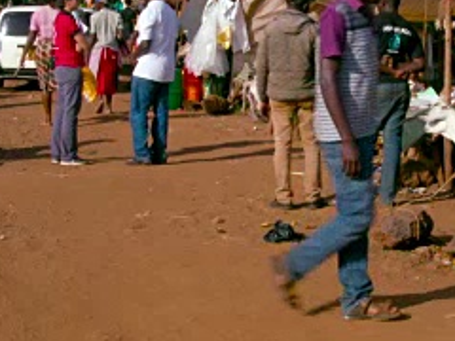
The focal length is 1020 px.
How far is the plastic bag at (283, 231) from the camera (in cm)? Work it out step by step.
Edge pixels: (262, 236), (304, 236)
Physical span ~ 32.2 cm
Span in the image = 304 - 262 = 42 px
Depth = focal length * physical span / span in the image = 1020 * 32.2 / 42 = 782.0 cm
